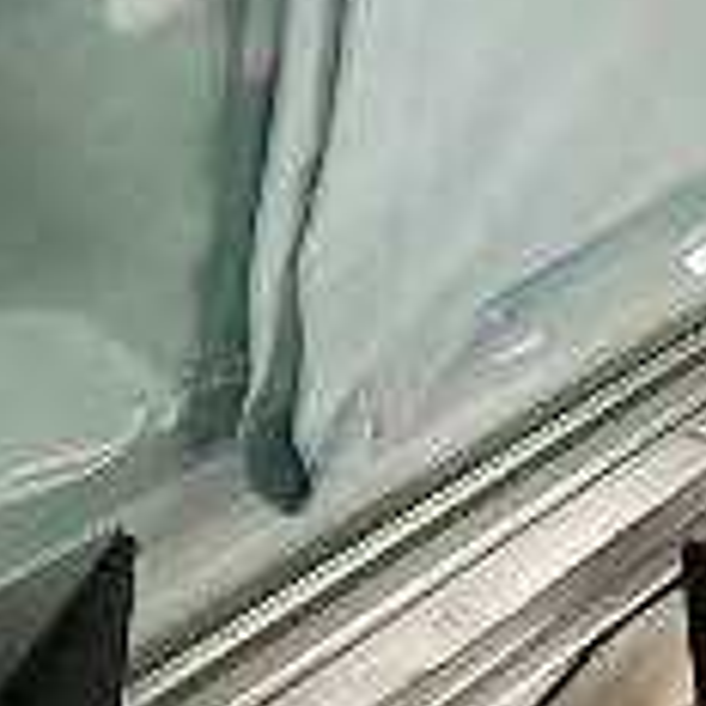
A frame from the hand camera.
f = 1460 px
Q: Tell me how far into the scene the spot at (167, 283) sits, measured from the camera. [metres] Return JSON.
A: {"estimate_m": 0.199}
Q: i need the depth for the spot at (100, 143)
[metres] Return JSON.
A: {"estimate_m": 0.171}
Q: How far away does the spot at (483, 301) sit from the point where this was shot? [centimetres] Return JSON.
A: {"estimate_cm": 26.9}
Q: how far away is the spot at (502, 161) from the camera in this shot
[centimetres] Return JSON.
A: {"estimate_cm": 23.7}
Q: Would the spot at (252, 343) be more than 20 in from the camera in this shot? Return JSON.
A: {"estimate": false}
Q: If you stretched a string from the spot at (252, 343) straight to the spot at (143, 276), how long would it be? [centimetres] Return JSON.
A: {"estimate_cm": 3.3}
